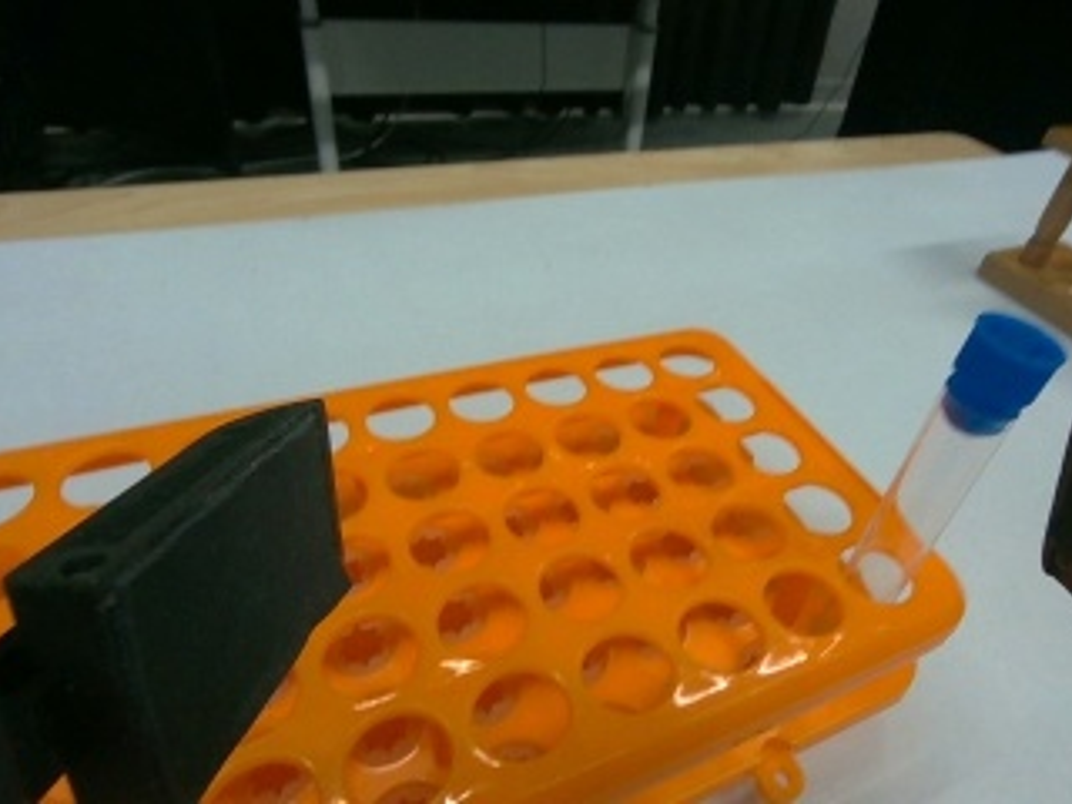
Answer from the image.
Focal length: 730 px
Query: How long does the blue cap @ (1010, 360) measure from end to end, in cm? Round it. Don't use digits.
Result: Two centimetres.
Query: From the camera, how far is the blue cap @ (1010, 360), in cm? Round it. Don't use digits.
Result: Thirteen centimetres.
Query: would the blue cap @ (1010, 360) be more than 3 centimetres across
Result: No.
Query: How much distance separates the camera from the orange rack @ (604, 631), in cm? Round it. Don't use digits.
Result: Fifteen centimetres.
